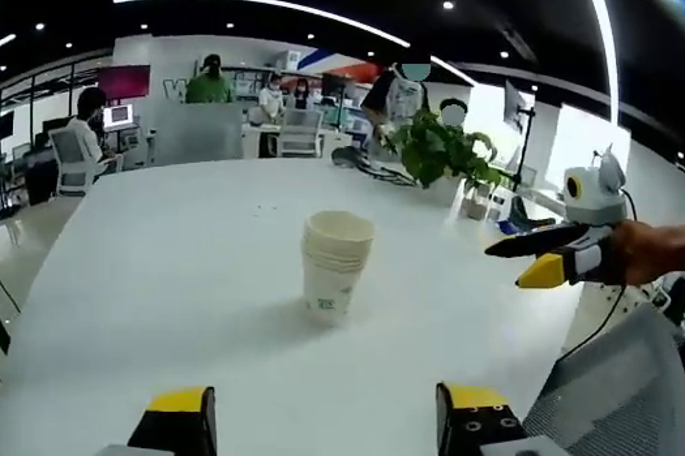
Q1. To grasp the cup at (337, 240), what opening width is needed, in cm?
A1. 5.8

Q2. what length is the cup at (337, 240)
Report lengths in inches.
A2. 5.0

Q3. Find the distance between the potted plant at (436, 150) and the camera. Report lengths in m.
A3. 0.723

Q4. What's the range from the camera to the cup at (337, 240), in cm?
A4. 25.0

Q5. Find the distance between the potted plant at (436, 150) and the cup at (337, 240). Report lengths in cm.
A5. 64.8

